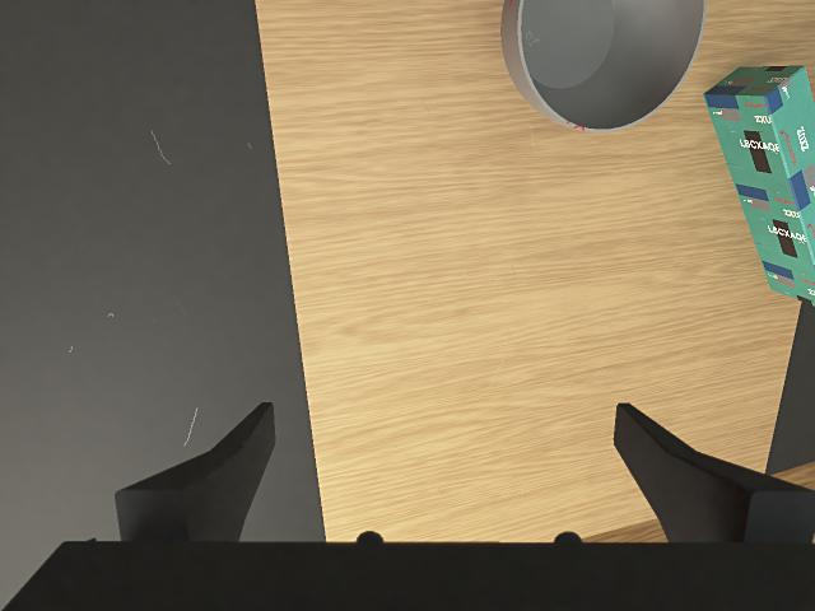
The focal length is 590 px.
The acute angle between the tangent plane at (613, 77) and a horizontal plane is 49 degrees.
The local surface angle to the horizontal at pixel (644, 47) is 60 degrees.
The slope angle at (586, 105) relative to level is 55 degrees.
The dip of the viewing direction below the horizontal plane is 64 degrees.
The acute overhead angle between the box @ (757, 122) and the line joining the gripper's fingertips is 57 degrees.
